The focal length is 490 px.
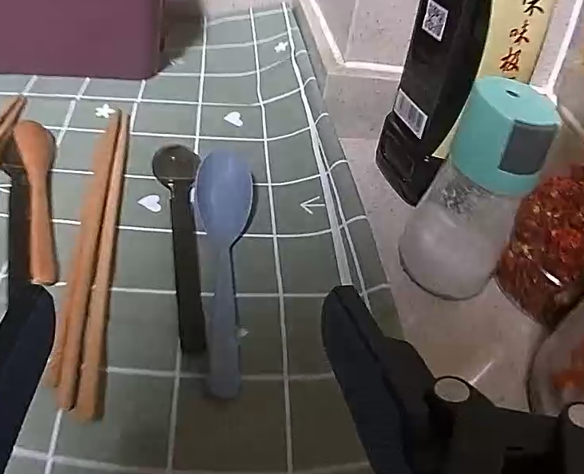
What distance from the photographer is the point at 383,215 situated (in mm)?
323

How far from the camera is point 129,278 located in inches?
9.75

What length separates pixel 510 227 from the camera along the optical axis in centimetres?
25.2

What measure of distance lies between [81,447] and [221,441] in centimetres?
5.9

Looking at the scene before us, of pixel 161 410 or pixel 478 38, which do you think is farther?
pixel 478 38

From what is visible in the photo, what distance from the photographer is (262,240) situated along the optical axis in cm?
28.6

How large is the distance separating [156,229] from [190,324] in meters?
0.071

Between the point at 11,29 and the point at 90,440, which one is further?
the point at 11,29

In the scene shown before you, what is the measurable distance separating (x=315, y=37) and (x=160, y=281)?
0.819ft

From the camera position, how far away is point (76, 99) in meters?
0.355

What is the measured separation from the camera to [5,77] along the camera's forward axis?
14.34 inches

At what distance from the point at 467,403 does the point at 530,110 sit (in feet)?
0.584

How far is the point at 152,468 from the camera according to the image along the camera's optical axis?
0.601ft

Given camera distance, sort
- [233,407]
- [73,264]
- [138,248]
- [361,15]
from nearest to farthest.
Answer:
[233,407] < [73,264] < [138,248] < [361,15]

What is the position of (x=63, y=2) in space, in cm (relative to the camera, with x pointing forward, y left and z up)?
(32.5, 17.6, 18.4)

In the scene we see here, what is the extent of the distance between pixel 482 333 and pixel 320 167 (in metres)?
0.149

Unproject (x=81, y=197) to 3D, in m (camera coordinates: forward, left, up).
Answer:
(0.283, 0.129, 0.023)

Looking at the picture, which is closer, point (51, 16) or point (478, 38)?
point (478, 38)

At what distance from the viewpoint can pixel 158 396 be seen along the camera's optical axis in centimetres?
20.7

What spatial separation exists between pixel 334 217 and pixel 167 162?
118 millimetres

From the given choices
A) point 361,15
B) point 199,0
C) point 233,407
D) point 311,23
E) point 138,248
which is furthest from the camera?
point 199,0

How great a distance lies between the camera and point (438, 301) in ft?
0.915

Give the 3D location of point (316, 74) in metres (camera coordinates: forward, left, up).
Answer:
(0.375, -0.022, 0.127)
